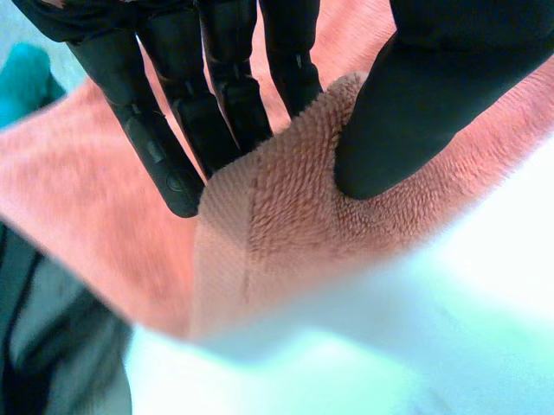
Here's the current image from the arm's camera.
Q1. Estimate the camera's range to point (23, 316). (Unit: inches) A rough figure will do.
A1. 8 inches.

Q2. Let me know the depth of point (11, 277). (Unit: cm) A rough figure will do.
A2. 22 centimetres.

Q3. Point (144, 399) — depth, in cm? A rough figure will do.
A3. 22 centimetres.

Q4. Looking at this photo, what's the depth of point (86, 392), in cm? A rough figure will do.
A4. 22 centimetres.

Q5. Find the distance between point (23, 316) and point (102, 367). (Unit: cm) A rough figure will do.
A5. 6 centimetres.

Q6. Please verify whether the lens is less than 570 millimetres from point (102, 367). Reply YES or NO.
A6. YES.

